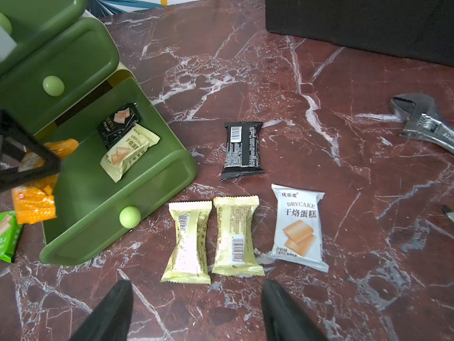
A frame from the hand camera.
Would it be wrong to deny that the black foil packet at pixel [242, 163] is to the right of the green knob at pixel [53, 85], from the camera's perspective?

Yes

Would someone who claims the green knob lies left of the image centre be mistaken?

No

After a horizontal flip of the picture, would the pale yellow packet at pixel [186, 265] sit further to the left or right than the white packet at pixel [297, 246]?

Right

